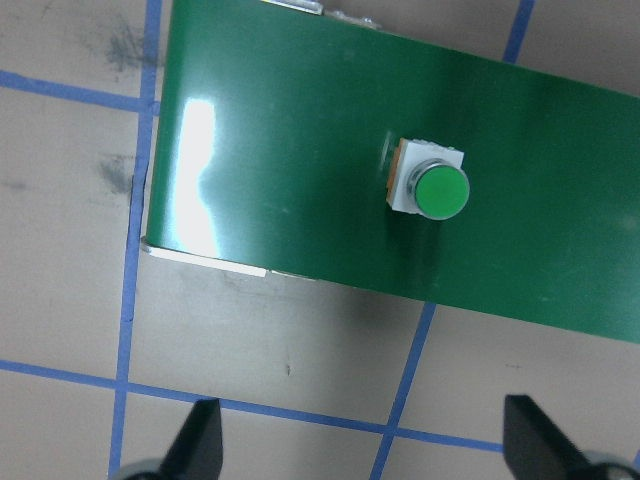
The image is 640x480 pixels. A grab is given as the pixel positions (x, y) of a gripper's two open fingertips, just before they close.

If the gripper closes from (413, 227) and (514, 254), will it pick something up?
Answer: No

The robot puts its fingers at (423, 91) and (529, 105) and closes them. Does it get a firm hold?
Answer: No

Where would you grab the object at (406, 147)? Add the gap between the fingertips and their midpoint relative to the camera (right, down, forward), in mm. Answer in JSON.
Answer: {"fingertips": [[373, 169], [474, 182]], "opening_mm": 59, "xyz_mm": [56, -35, 266]}

